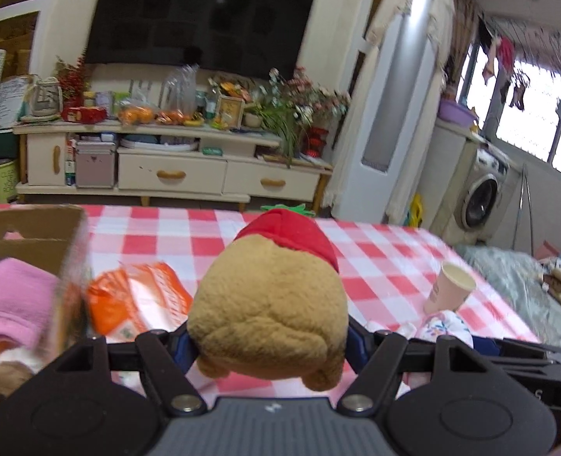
Could you check if the orange-and-white packet at pixel x=139, y=299 is closer to the camera than 1 foot? Yes or no? -> Yes
How much deeper does the point at x=345, y=196 sit in the image than the point at x=235, y=57 in feet? -> Close to 0.8 feet.
Note to self: check how much farther the point at x=449, y=134 is from the camera than the tan plush toy at pixel x=271, y=303. Report lengths in feet. -> It's 5.1 feet farther away.
Which lies at the greater depth: the red-and-white checked tablecloth at pixel x=382, y=264 or the point at x=499, y=182? -> The point at x=499, y=182 sits farther back.
Is the point at x=367, y=270 more than 0.9 feet from where the picture was taken? Yes or no? -> Yes
